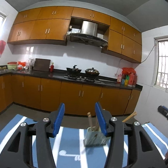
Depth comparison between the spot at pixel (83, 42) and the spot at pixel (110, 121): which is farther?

spot at pixel (83, 42)

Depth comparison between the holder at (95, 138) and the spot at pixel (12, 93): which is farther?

spot at pixel (12, 93)

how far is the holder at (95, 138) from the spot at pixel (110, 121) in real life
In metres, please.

0.31

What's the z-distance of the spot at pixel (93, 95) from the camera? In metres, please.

1.50

